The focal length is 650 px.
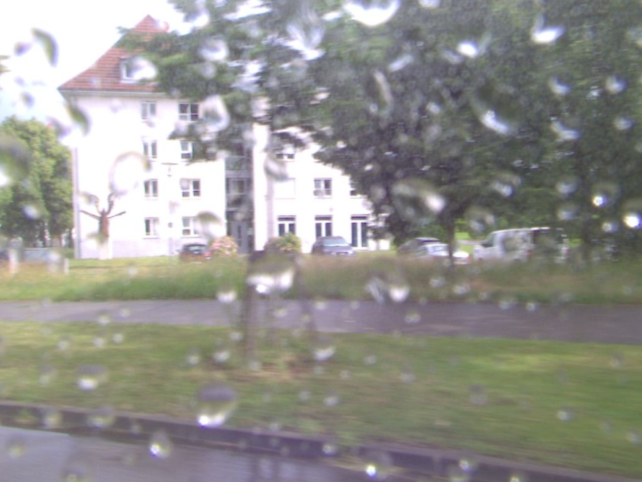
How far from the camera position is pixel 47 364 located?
7769mm

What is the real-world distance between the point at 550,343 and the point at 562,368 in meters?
1.21

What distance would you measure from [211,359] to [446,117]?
26.6 feet

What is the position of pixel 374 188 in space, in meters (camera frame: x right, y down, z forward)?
(1.24, -1.17, 15.20)

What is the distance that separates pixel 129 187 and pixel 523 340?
4229 centimetres

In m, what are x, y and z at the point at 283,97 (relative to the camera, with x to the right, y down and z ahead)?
(-0.40, -1.48, 7.01)

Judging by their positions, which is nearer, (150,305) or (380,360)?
(380,360)

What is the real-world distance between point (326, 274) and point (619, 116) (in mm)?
8891

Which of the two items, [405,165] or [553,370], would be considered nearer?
[553,370]

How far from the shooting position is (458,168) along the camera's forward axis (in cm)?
1456

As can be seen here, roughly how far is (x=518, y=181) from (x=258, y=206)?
3553 centimetres

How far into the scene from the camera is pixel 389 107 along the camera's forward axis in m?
13.7

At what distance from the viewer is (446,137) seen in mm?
13456

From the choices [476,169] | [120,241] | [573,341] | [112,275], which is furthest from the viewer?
[120,241]

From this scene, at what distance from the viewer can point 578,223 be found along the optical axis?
1983 centimetres

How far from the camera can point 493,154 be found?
577 inches

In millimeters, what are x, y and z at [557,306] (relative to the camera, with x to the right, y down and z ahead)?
(4393, 1175, 12032)

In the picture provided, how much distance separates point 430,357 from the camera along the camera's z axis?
8.01 metres

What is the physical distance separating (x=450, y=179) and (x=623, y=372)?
8214 millimetres

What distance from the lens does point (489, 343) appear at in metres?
8.61

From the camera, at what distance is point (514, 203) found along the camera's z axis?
49.1ft

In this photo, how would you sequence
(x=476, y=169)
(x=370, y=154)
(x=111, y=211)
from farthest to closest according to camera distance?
(x=111, y=211)
(x=370, y=154)
(x=476, y=169)

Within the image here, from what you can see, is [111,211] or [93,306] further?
[111,211]
